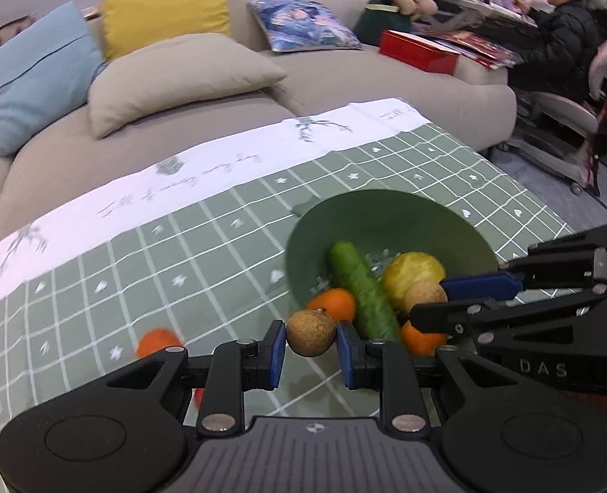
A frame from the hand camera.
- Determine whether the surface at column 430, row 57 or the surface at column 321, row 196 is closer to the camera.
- the surface at column 321, row 196
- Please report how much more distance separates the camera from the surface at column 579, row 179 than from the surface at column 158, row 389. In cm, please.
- 108.6 centimetres
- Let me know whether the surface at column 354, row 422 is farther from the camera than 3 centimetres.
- yep
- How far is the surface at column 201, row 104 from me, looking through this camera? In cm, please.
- 65.0 centimetres
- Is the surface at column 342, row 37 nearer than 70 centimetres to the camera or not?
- nope
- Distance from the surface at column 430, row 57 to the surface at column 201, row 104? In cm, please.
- 74.8 centimetres
